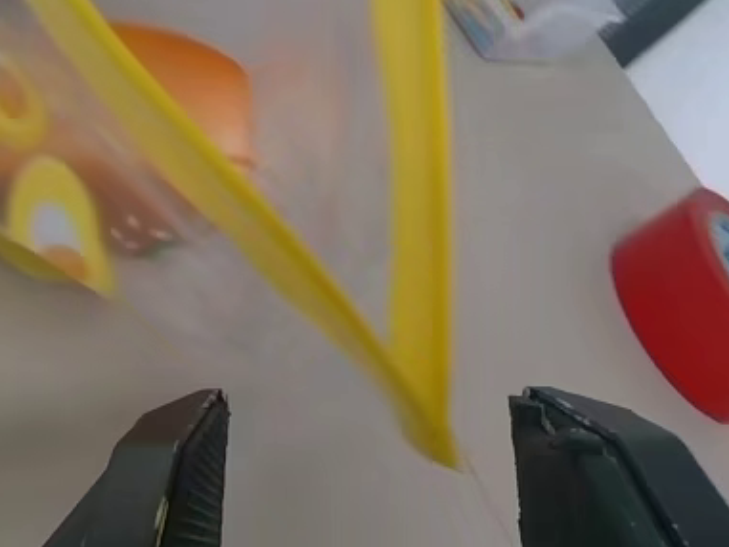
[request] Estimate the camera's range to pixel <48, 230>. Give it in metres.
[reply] Along the camera's viewing axis, pixel <48, 230> is 0.152 metres out.
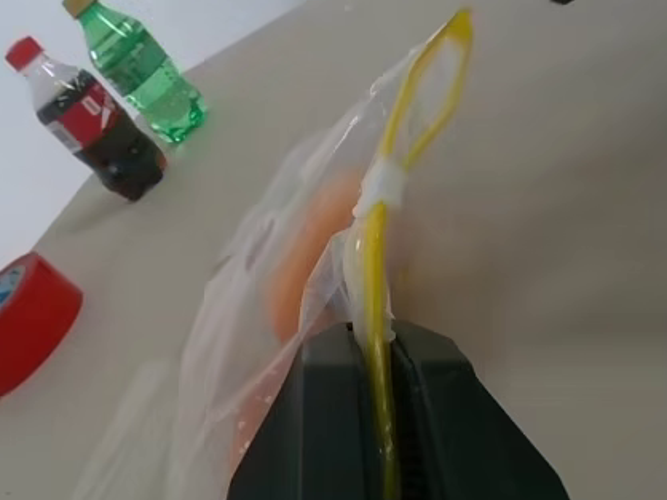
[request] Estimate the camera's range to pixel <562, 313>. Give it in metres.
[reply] Along the camera's viewing axis, pixel <562, 313> is 0.200 metres out.
